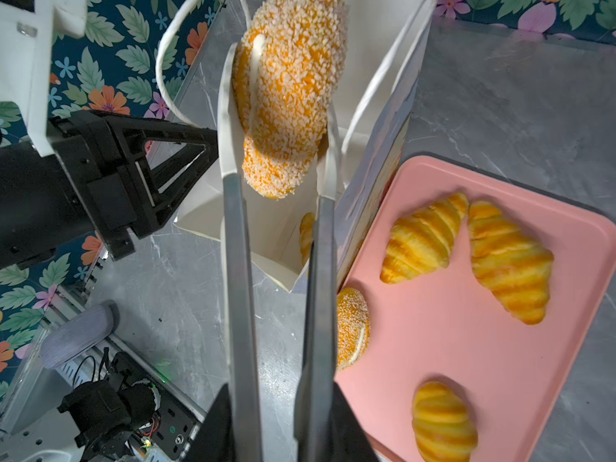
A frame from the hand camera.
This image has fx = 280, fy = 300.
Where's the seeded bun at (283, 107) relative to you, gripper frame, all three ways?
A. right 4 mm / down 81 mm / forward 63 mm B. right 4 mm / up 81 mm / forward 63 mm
B

